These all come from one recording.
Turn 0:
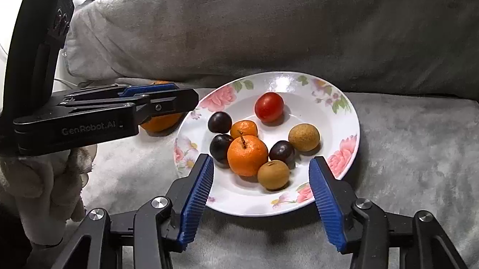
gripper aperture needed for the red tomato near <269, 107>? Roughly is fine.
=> Approx. 0.03 metres
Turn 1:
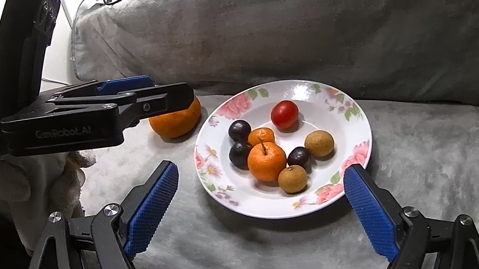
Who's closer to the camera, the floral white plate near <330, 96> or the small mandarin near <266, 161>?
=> The small mandarin
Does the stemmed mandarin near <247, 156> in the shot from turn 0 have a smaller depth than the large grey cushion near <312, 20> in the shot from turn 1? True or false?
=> True
